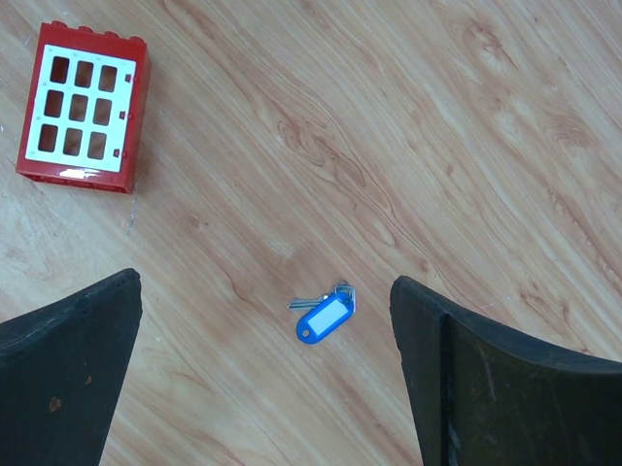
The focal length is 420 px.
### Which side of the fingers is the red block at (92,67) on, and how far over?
left by 11.3 cm

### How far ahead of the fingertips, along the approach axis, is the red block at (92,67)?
16.2 cm

